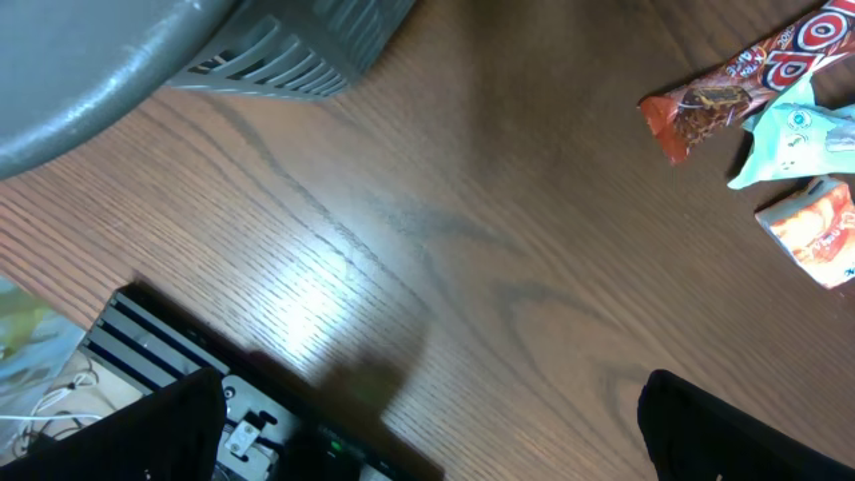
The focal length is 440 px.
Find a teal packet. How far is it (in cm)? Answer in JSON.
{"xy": [803, 147], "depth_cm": 28.3}
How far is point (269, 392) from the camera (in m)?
0.34
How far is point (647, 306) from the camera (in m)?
0.34
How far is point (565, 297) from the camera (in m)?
0.34
